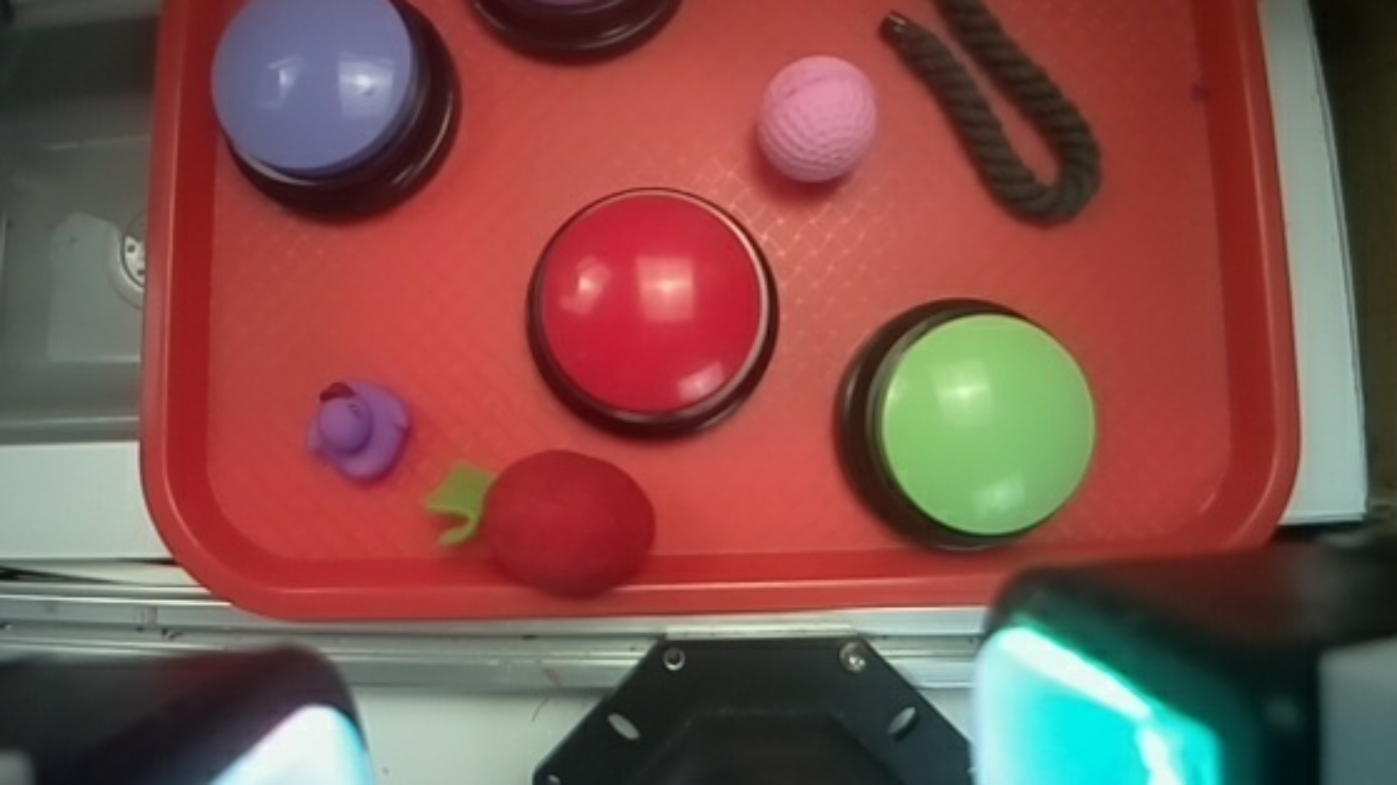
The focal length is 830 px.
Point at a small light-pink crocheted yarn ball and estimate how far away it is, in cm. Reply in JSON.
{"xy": [818, 121], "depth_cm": 26.2}
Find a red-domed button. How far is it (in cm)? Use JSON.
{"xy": [656, 311], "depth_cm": 26.2}
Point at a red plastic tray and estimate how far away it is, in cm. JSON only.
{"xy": [1178, 166], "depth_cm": 30.3}
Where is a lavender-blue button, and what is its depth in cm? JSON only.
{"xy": [328, 83], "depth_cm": 26.9}
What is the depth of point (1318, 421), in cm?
30.1
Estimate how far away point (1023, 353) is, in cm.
26.5
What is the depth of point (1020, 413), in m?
0.261
